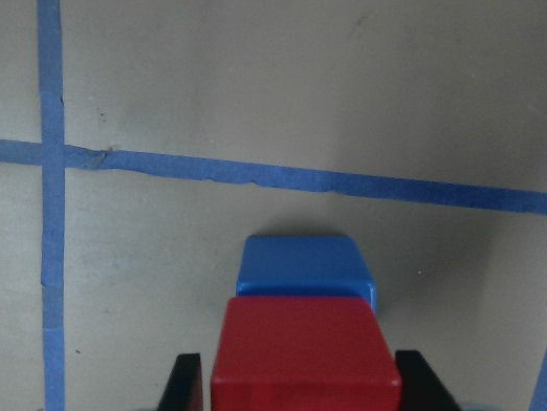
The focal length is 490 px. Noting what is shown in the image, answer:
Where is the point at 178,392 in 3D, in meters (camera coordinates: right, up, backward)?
(-0.025, -0.049, -0.128)

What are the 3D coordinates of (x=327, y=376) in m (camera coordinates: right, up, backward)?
(0.014, -0.046, -0.132)

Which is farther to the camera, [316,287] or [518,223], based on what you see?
[518,223]

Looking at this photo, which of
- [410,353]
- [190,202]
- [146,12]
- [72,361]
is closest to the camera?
[410,353]

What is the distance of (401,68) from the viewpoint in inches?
7.84

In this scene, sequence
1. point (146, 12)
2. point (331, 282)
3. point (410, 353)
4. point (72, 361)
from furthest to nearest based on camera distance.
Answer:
point (72, 361), point (146, 12), point (331, 282), point (410, 353)

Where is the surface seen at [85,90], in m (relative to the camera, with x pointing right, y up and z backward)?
(-0.079, 0.048, -0.201)

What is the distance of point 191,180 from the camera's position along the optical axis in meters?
0.211

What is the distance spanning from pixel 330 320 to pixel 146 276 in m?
0.102

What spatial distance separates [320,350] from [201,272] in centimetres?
9.4

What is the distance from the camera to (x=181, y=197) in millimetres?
213

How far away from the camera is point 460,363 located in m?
0.235

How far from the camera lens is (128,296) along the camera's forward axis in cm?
22.6

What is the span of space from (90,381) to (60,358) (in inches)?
0.73

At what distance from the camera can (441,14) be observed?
0.635 feet

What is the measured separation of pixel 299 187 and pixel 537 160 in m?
0.101

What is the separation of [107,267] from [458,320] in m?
0.164

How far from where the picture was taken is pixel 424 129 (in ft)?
0.675

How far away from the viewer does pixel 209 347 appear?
0.763 feet

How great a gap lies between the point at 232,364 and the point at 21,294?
13.9 centimetres

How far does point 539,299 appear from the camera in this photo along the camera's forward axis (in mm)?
226

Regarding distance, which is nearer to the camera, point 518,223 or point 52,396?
point 518,223

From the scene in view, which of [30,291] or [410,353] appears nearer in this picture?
[410,353]
